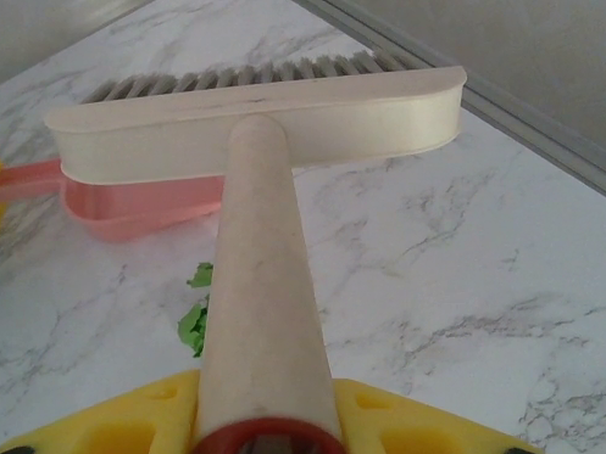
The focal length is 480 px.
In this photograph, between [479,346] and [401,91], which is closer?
[401,91]

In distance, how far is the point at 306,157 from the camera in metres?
0.17

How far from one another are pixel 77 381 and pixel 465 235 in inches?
9.92

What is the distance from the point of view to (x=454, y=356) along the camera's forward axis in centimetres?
25.5

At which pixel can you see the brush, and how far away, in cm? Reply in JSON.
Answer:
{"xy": [257, 133], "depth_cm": 14.9}

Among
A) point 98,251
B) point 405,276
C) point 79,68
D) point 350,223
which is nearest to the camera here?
point 405,276

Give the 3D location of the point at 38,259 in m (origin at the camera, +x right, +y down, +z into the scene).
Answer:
(-0.200, 0.025, 0.350)

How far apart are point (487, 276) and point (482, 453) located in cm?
22.5

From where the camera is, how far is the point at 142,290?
31.6 cm

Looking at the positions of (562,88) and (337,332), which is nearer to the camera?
(337,332)

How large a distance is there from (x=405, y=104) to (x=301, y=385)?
117 millimetres

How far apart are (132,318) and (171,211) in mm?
77

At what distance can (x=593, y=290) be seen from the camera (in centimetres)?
26.3

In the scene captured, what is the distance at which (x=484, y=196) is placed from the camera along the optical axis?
1.013 feet

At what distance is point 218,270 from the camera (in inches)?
3.94

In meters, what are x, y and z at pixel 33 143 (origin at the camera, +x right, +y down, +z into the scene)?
(-0.258, -0.080, 0.438)

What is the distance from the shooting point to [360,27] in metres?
0.47

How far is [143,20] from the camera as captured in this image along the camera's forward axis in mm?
534
